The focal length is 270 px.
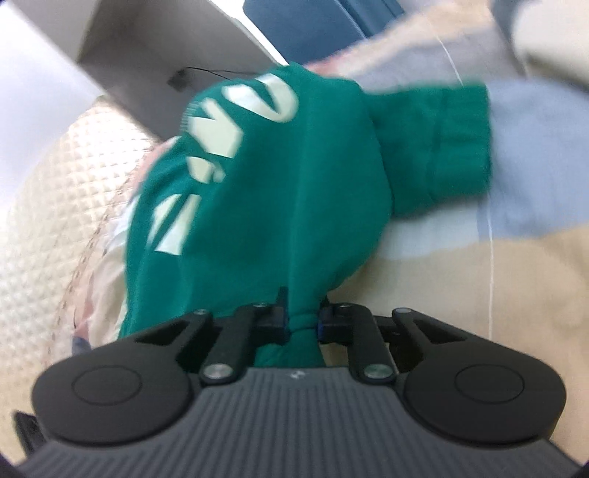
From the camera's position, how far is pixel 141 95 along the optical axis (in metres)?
0.980

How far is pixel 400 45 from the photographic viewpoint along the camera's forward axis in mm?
338

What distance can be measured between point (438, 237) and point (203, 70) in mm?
1364

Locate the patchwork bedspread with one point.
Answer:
(515,264)

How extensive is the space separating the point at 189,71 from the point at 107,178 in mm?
698

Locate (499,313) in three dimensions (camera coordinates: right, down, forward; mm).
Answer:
(92, 39, 96)

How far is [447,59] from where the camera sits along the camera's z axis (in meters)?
0.230

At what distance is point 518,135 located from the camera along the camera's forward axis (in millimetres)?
127

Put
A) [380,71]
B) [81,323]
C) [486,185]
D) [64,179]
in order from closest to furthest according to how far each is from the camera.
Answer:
[486,185], [380,71], [81,323], [64,179]

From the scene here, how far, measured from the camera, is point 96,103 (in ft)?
2.599

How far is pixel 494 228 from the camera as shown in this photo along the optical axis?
0.390ft

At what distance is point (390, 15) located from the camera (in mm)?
1314

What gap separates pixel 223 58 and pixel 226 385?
135.5 centimetres

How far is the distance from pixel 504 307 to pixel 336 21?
3.731 feet

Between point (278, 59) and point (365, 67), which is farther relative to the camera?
point (278, 59)

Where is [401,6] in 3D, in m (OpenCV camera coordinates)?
(0.744, -1.589, 1.356)

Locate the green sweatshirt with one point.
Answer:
(265, 206)

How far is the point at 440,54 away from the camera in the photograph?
244mm
